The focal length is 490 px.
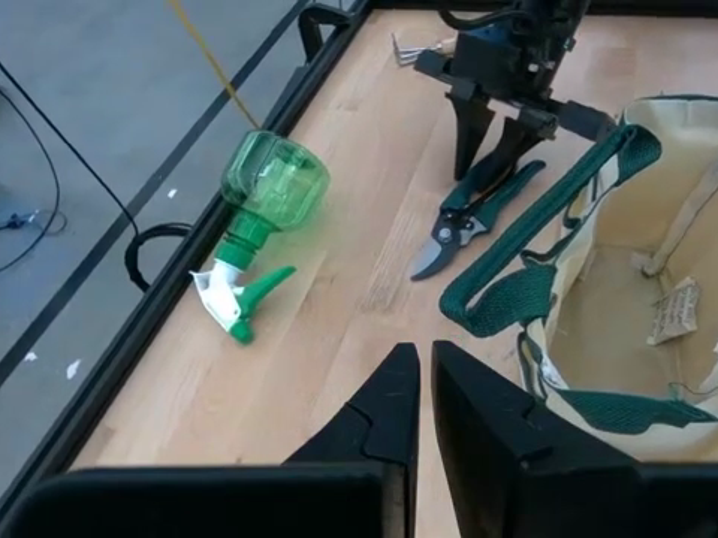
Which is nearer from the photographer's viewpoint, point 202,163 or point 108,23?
point 202,163

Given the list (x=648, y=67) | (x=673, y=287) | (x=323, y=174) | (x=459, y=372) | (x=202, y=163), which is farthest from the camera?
(x=202, y=163)

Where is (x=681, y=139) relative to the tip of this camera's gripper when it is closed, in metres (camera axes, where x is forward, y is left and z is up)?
(0.164, -0.173, 0.095)

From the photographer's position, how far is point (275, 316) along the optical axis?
40.8 centimetres

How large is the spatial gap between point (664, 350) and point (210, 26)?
286.9cm

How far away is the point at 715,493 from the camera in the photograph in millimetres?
34

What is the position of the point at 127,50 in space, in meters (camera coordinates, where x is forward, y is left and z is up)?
(2.635, 1.240, 1.177)

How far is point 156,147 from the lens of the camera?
205.7 cm

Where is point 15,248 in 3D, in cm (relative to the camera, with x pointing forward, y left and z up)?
(182.7, 127.7, 7.4)

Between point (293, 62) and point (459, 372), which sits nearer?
point (459, 372)

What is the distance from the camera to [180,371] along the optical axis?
1.289 feet

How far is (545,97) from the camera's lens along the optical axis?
1.347 feet

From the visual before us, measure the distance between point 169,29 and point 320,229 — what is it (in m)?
2.781

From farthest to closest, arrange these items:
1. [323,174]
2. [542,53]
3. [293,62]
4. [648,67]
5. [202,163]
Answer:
[293,62] → [202,163] → [648,67] → [323,174] → [542,53]

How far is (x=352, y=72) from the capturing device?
23.63 inches

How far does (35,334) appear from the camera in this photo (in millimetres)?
1566

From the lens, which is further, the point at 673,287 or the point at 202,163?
the point at 202,163

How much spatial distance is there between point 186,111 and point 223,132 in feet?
0.957

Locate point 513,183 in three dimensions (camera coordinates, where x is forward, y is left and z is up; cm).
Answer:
(43.9, -14.2, 7.8)

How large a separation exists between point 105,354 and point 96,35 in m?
3.075

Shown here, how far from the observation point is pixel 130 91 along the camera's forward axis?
2363 mm

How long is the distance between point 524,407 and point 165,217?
1.870 metres

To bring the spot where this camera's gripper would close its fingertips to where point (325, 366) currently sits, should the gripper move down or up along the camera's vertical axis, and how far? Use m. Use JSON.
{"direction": "down", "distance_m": 0.055}

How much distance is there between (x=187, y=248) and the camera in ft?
1.461

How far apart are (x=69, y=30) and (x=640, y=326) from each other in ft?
11.453

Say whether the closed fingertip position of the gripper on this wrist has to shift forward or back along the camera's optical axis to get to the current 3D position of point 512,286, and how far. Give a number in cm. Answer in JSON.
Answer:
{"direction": "forward", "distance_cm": 10.1}

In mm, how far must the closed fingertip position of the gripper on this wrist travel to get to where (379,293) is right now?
294
